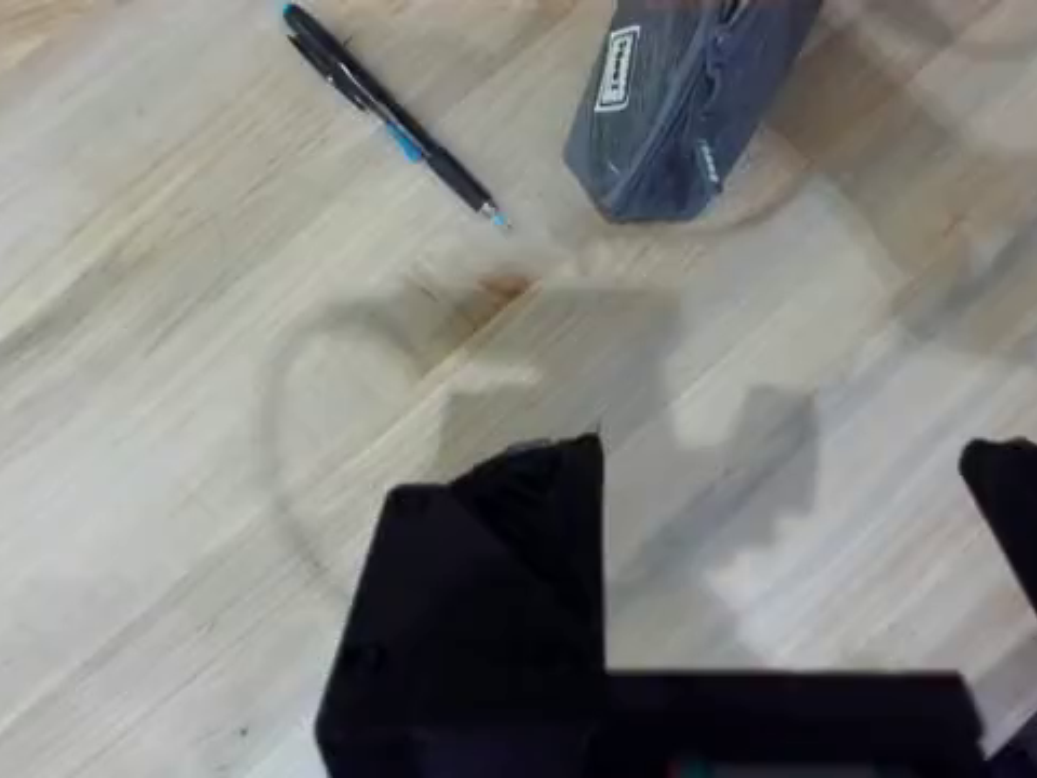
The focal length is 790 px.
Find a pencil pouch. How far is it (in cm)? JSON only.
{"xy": [694, 61], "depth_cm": 30.9}
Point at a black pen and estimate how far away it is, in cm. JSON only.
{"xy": [335, 63], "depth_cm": 37.1}
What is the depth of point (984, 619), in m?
0.433
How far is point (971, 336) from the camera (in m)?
0.428
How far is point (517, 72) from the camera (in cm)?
39.2
